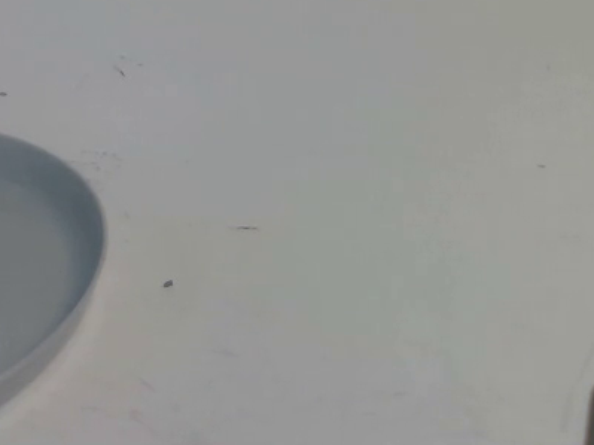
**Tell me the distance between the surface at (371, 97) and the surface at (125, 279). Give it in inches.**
6.9

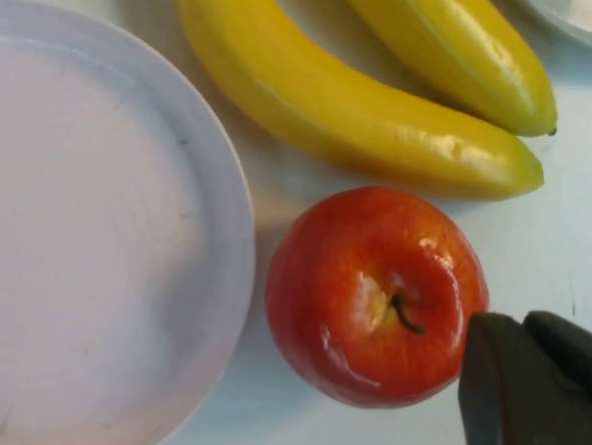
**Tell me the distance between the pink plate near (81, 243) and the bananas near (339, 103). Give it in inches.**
4.7

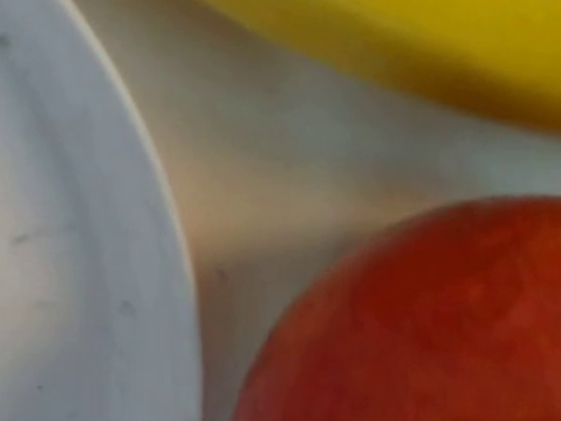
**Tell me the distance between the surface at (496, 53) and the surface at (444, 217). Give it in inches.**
0.8

